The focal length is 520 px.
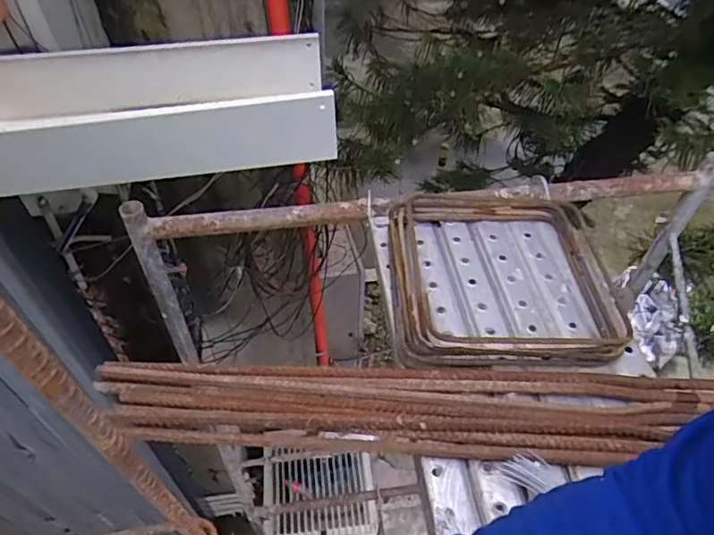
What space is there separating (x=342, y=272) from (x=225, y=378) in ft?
6.388

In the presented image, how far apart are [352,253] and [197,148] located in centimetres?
163.4

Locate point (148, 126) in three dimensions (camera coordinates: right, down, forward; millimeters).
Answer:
(-427, -288, 1068)

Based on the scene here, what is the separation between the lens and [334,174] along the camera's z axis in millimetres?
2418

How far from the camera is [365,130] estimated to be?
2.440m

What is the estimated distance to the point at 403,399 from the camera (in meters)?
0.738

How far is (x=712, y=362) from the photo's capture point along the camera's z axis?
1.204 meters

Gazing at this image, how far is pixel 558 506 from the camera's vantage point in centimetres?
33.0

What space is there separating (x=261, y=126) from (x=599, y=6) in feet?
5.926

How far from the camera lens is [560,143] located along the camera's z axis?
2.680 m

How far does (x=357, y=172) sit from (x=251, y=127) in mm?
1394

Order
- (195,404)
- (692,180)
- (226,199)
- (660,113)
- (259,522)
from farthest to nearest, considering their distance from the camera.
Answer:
(259,522) → (226,199) → (660,113) → (692,180) → (195,404)

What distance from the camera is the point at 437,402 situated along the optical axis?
0.736 metres

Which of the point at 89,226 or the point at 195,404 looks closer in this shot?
the point at 195,404

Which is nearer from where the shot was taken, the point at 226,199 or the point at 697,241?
the point at 697,241

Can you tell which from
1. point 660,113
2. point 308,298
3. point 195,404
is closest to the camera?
point 195,404

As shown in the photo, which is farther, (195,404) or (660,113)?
(660,113)

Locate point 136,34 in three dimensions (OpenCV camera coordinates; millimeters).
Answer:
(-656, -693, 1552)

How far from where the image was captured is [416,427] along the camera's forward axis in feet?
2.290

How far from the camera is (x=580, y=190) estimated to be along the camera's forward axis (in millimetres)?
1097

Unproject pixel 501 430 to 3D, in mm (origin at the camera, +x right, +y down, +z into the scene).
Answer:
(192, 217, 695)

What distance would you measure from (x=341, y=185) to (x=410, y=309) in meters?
1.726

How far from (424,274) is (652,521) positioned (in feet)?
2.074
